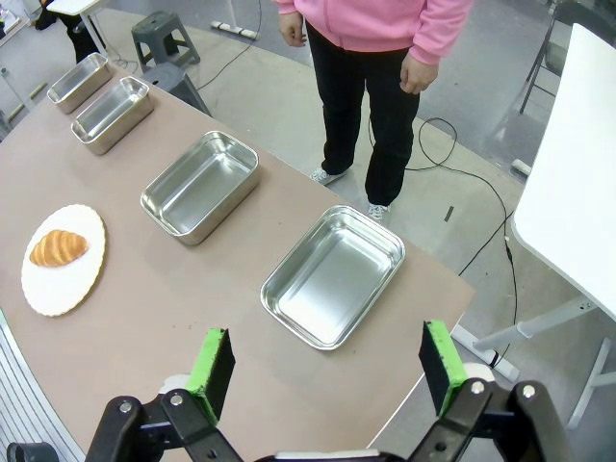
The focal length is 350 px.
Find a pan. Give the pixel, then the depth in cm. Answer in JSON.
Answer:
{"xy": [332, 273], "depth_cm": 50.1}

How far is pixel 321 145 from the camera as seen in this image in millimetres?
1759

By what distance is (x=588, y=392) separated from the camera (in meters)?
1.04

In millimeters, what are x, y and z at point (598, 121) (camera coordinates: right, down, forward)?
(741, -297, 627)

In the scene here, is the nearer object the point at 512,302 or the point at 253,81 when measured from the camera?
the point at 512,302

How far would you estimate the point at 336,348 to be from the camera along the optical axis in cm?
45.7

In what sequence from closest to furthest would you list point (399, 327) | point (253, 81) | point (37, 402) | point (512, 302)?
point (399, 327) → point (37, 402) → point (512, 302) → point (253, 81)

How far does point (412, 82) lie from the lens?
77.3 centimetres

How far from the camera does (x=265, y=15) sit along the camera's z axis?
238.1 centimetres

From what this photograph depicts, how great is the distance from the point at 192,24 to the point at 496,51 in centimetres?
247.1

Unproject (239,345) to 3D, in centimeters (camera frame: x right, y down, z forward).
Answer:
(-9.7, 15.0, 46.4)

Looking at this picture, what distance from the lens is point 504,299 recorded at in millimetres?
1338

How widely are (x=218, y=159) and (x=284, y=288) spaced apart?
0.881 feet

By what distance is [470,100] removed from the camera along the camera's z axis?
186.2cm

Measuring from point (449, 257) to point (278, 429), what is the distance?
123.7 cm

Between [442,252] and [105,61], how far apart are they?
145.1cm

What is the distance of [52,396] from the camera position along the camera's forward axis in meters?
0.43

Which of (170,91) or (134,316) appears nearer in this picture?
(134,316)
